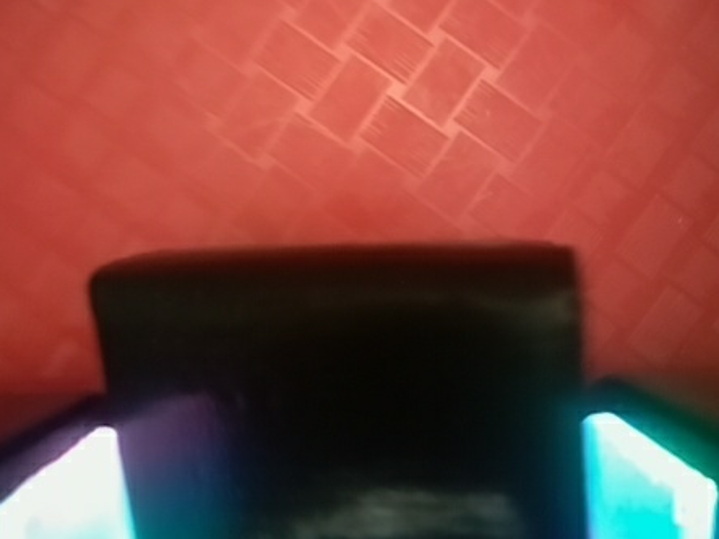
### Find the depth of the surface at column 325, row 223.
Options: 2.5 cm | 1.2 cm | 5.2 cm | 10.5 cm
10.5 cm

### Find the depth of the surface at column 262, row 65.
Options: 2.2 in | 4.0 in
4.0 in

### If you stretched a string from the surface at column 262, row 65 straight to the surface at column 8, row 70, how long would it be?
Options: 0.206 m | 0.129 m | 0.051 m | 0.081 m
0.051 m

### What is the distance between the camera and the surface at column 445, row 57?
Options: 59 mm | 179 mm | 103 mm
103 mm

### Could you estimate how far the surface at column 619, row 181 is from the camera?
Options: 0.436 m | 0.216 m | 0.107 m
0.107 m

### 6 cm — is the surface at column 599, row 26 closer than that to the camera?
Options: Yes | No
No

